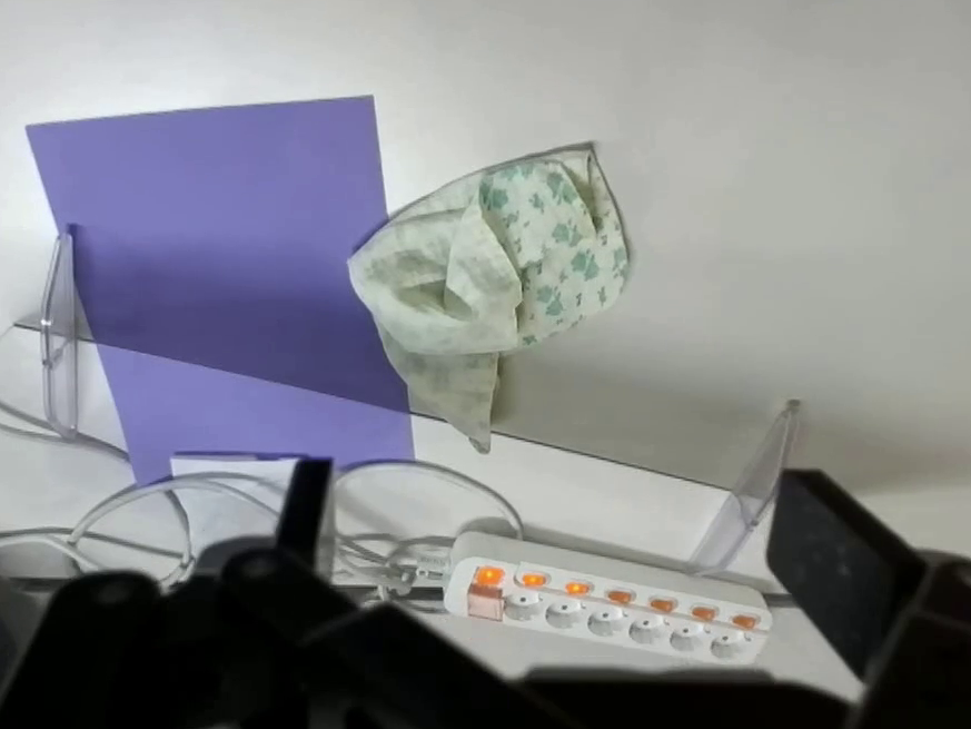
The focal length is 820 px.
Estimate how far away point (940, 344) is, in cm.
66.4
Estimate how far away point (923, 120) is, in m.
0.57
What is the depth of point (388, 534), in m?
0.79
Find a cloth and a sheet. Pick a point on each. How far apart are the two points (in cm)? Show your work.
Cloth: pixel (495, 276), depth ≈ 59.4 cm
Sheet: pixel (223, 208), depth ≈ 62.7 cm
Difference across the image ≈ 21.4 cm
Depth difference = 62.7 − 59.4 = 3.3 cm
Distance = √(difference across the image² + depth difference²) = √(21.4² + 3.3²) = 21.7 cm
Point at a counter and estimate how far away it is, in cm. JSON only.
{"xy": [823, 197], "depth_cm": 60.5}
